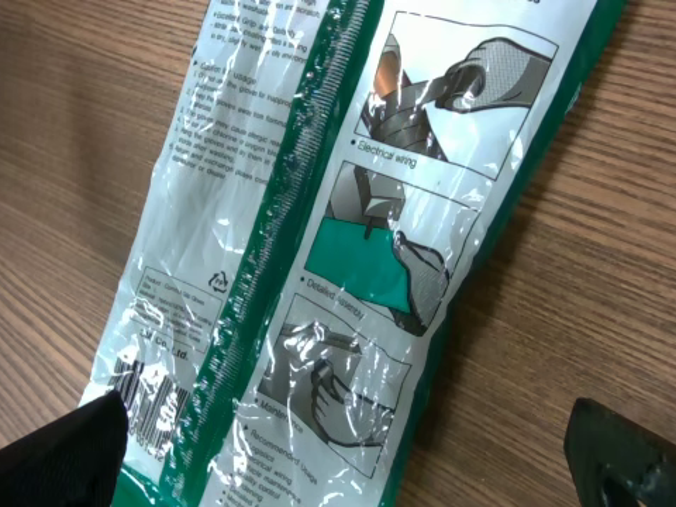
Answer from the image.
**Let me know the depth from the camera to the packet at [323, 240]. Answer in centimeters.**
The depth is 15.0 centimetres.

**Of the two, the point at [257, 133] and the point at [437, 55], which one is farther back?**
The point at [257, 133] is deeper.

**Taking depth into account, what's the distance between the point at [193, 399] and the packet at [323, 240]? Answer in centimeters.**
Roughly 7.9 centimetres in a straight line.

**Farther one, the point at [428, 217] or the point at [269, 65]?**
The point at [269, 65] is the farther one.

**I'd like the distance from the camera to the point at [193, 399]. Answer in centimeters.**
Roughly 17.0 centimetres.

